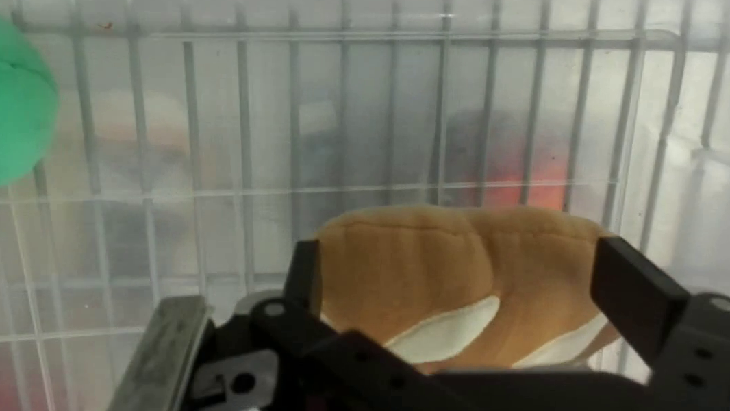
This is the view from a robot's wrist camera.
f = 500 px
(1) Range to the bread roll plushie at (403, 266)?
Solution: Close to 0.158 meters.
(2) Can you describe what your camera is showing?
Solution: A black gripper has a brown plush with white patches between its fingers, above a clear wire-like basket or bin, with part of a round green object at the left edge.
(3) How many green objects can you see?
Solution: One
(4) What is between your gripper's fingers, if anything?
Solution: A brown plush toy with white patches
